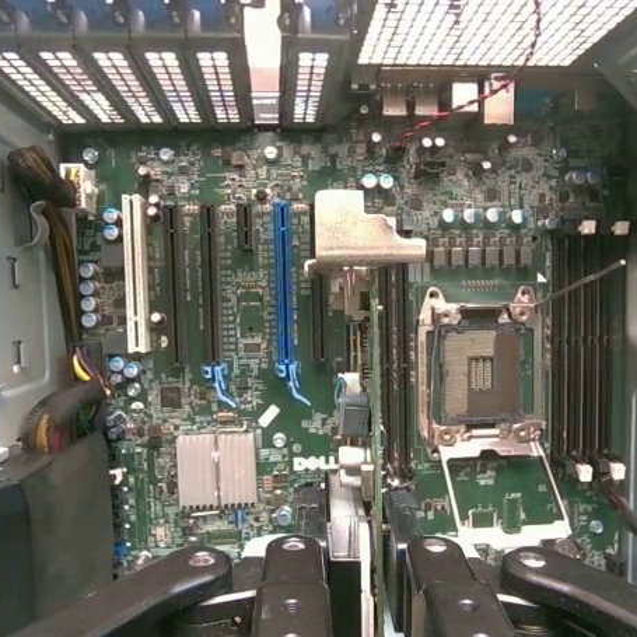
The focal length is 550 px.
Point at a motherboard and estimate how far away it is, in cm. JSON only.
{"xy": [315, 307], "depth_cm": 31.4}
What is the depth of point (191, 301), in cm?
31.2
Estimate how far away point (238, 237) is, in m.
0.306
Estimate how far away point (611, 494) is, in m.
0.319
